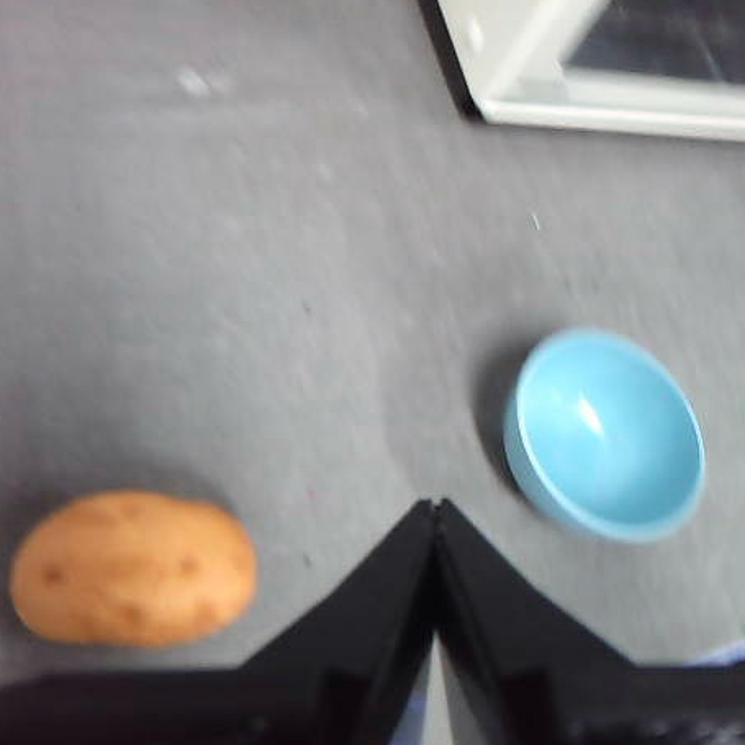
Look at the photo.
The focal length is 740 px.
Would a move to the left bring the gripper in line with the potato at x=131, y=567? yep
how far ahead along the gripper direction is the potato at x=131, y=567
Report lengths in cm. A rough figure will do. about 14 cm
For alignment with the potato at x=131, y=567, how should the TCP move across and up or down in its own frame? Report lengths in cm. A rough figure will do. left by 12 cm, down by 10 cm
